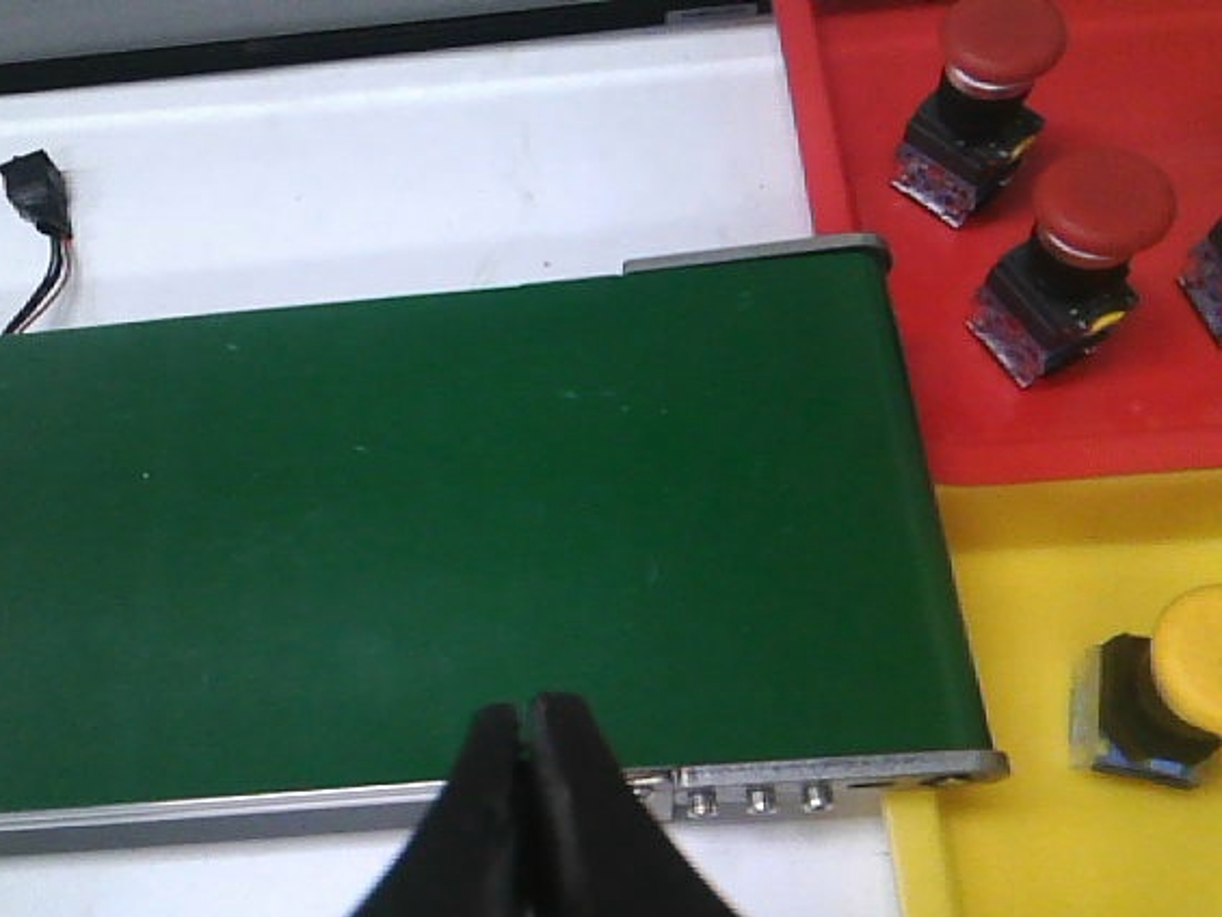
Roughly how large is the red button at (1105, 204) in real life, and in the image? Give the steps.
Physical span ≈ 3.6 cm
Endpoints: (1105, 150), (1105, 267)
Apparent span = 267 − 150 = 117 px
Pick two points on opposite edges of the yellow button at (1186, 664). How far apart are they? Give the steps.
Physical span ≈ 3.1 cm
Endpoints: (1186, 593), (1186, 721)
Apparent span = 721 − 593 = 128 px
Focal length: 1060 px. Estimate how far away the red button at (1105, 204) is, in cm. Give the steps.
Distance from the camera = focal length × physical span / apparent span = 1060 × 3.6 / 117 = 32.6 cm
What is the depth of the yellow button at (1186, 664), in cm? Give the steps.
Distance from the camera = focal length × physical span / apparent span = 1060 × 3.1 / 128 = 25.7 cm
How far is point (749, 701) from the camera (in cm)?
27.0
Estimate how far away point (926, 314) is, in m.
0.388
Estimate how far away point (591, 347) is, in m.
0.318
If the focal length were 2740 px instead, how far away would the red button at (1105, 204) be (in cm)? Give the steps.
Distance from the camera = focal length × physical span / apparent span = 2740 × 3.6 / 117 = 84.3 cm
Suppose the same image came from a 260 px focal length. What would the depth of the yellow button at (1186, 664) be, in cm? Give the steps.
Distance from the camera = focal length × physical span / apparent span = 260 × 3.1 / 128 = 6.3 cm
